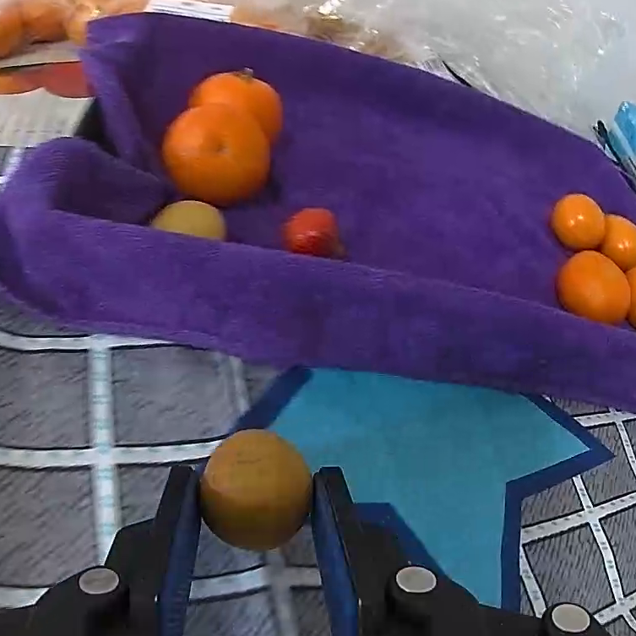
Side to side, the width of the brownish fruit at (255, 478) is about 1.0 inches.
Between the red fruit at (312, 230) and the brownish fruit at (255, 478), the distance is 3.9 inches.
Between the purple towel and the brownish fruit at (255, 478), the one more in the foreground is the brownish fruit.
